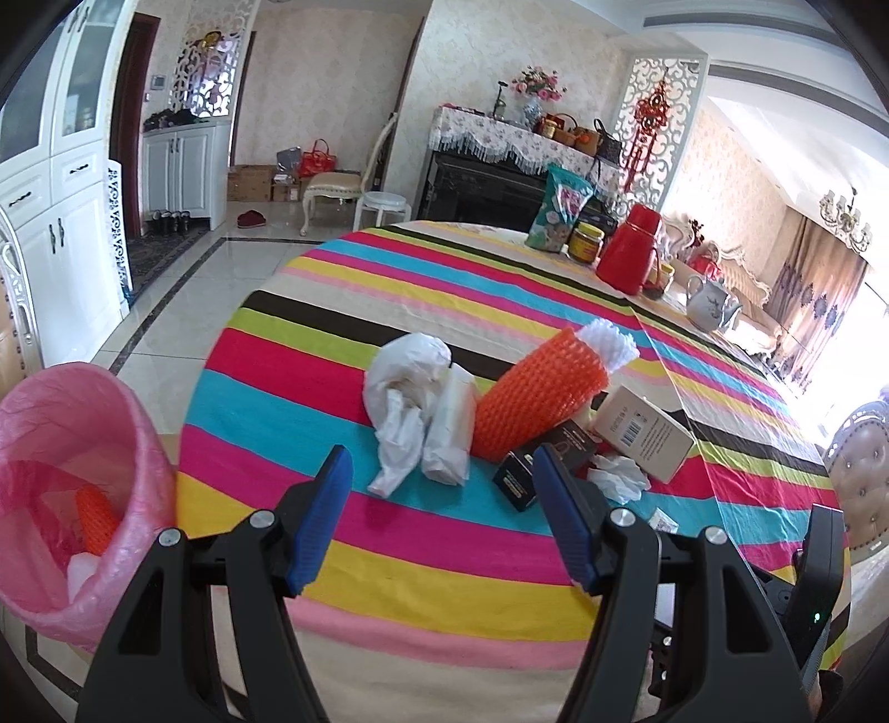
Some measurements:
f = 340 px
### From end to end, how long is the white plastic bag at 449,440?
0.10 m.

### Where along the depth axis is the jar at 584,242, counting from the camera?
0.83 m.

### Which is at less depth: the white plastic bag at 449,440 or the snack bag at 569,192?
The white plastic bag.

### Estimate the camera's range to the white teapot.
0.74 m.

